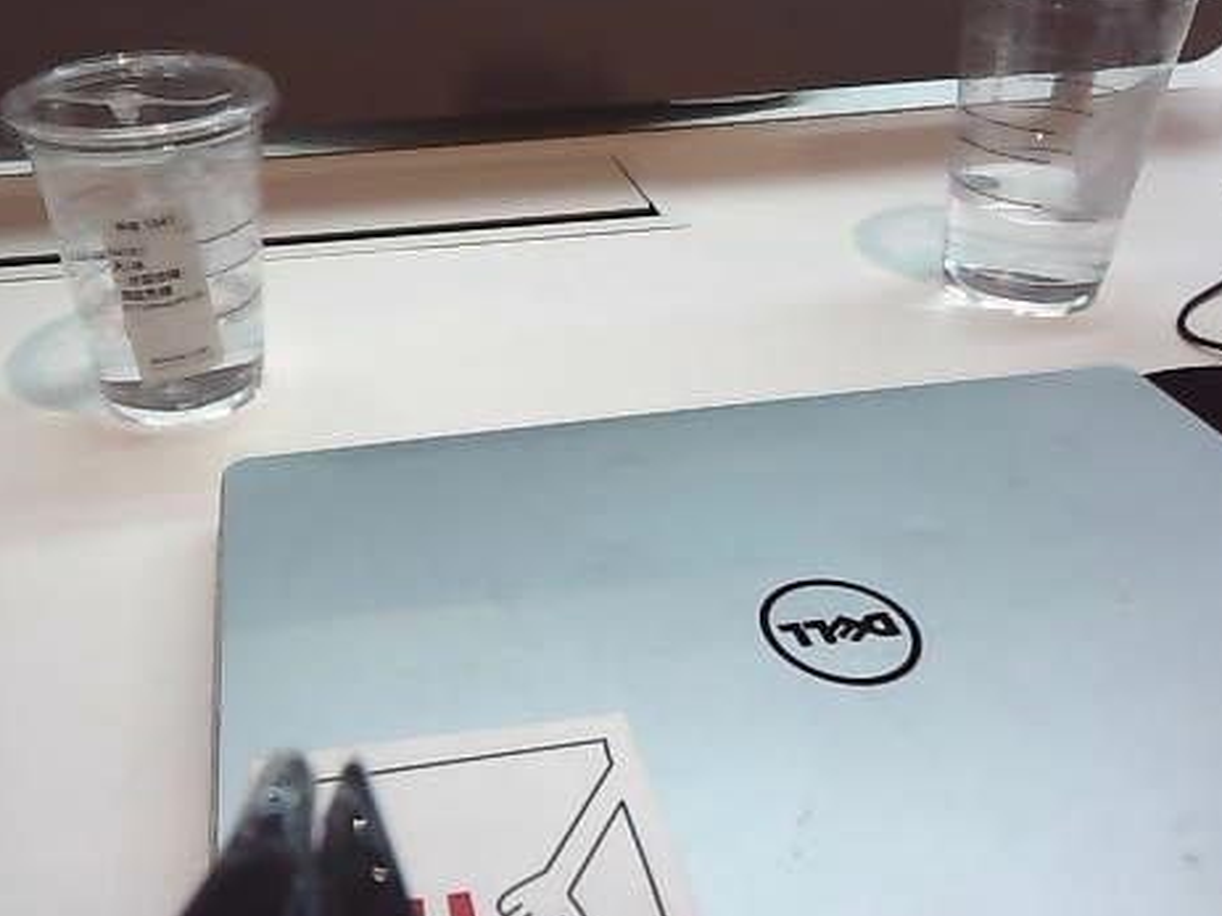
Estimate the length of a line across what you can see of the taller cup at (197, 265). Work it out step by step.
Actual size ≈ 14.0 cm
Opposite edges: (119, 52), (247, 399)
Apparent size = √((247 - 119)² + (399 - 52)²) = 370 px
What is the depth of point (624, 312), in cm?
52.9
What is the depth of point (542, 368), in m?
0.49
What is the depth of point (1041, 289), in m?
0.51
